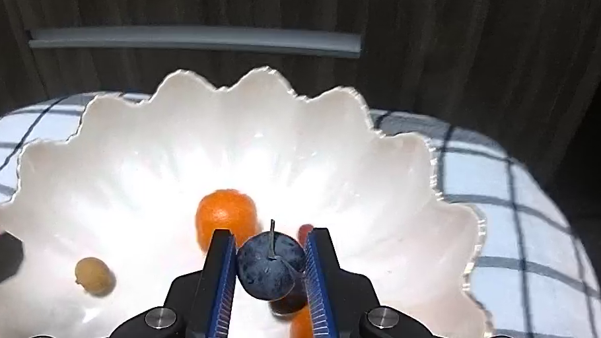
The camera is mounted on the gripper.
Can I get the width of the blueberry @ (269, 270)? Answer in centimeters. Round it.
2 centimeters.
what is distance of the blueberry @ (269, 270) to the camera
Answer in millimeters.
110 millimeters.
